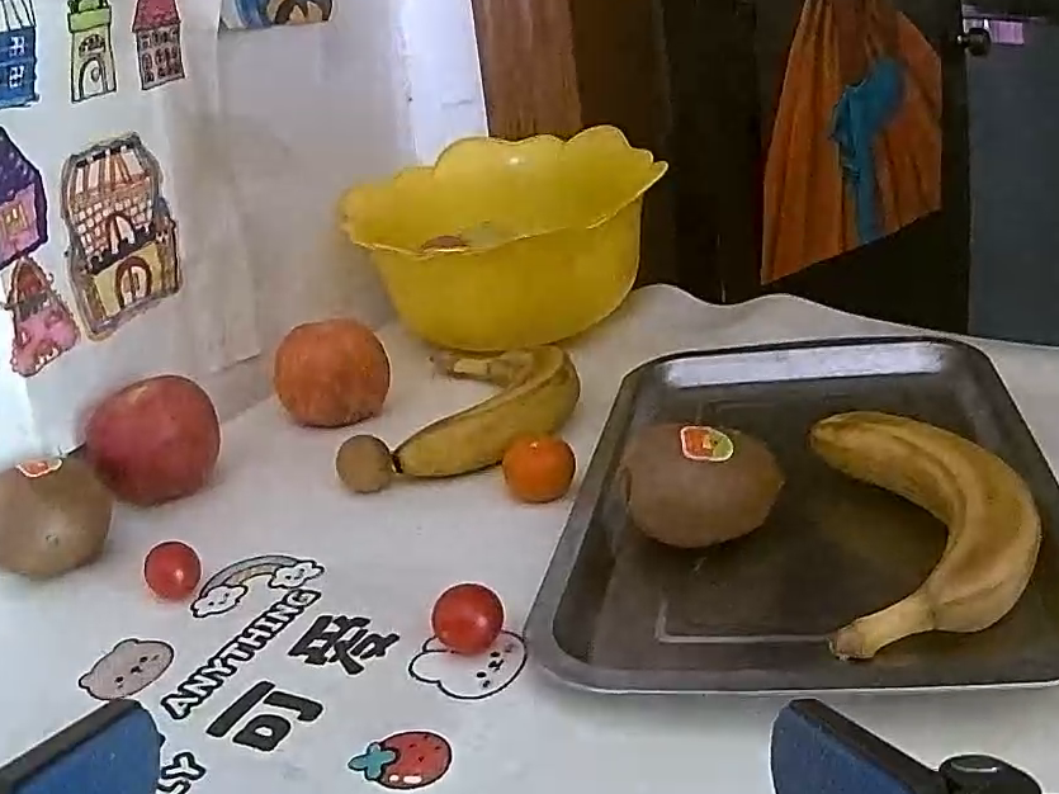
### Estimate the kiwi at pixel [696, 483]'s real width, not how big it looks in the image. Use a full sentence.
To fit around the kiwi at pixel [696, 483], the fingers should spread 0.064 metres.

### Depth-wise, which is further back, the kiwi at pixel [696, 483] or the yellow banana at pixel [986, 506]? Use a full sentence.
From the camera's viewpoint, the farther of the kiwi at pixel [696, 483] and the yellow banana at pixel [986, 506] is the kiwi.

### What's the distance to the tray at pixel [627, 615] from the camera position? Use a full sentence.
The tray at pixel [627, 615] appears at a camera distance of 0.346 metres.

